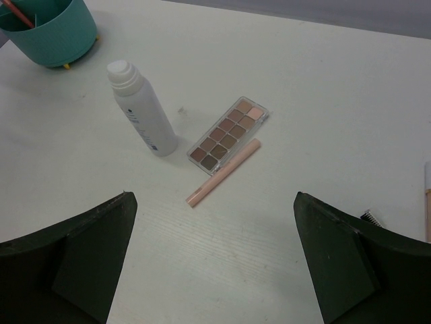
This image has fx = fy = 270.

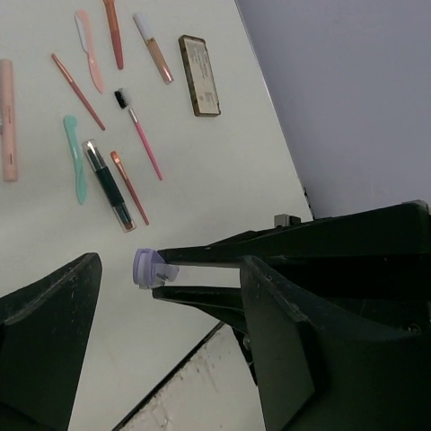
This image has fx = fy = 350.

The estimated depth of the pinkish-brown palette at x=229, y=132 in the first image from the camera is 387 mm.
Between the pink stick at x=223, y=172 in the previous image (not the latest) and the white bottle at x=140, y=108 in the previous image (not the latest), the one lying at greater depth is the pink stick.
